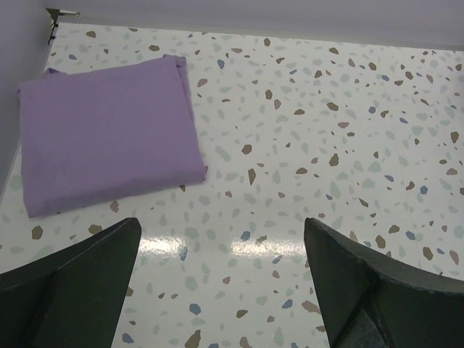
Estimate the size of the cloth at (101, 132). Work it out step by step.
True size ~ 23.9 cm
Edges: (22, 146), (192, 117)
Size in pixels = sqrt((192 - 22)**2 + (146 - 117)**2) = 172 px
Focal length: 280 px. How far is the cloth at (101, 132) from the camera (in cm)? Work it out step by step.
Depth = focal length * true size / size in pixels = 280 * 23.9 / 172 = 38.9 cm
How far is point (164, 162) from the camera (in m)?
0.397
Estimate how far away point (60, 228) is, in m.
0.380
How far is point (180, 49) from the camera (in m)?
0.505
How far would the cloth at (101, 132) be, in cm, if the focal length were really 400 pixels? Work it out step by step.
Depth = focal length * true size / size in pixels = 400 * 23.9 / 172 = 55.6 cm
